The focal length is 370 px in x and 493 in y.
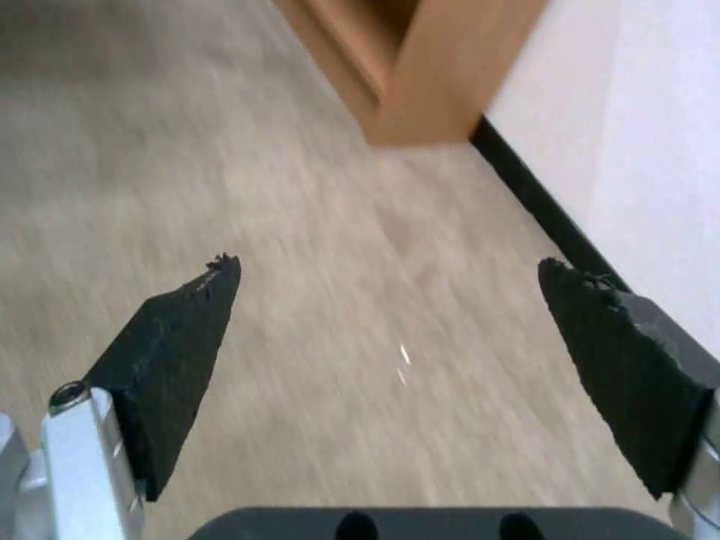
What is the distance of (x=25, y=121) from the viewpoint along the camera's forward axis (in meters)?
0.32

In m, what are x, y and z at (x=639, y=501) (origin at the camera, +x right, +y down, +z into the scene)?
(0.347, 0.216, 0.453)

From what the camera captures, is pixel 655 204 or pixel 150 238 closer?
pixel 150 238

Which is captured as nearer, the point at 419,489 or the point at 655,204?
the point at 419,489

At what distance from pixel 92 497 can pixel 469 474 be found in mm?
355

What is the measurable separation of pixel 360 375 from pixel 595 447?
333 millimetres

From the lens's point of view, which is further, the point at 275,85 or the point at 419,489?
the point at 275,85

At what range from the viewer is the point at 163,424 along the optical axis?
0.08 metres

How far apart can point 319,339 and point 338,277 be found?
2.77 inches

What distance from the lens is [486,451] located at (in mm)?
380

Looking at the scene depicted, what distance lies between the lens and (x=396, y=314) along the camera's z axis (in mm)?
420

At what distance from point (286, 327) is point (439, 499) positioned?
7.17 inches

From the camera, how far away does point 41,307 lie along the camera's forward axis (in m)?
0.26

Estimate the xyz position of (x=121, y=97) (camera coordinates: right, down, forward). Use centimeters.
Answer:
(-25.6, -13.9, 38.9)

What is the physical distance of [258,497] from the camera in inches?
10.28

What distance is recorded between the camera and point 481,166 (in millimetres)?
742

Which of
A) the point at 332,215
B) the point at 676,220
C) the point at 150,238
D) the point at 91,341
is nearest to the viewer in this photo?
the point at 91,341

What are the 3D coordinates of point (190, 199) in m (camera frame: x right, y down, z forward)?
(-0.170, -0.054, 0.364)

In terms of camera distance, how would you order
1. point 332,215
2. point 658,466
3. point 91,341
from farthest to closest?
1. point 332,215
2. point 91,341
3. point 658,466

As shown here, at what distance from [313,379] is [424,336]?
0.15 m

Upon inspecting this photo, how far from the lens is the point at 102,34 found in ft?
1.39

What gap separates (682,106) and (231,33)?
2.303ft

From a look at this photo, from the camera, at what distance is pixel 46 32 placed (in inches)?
15.28
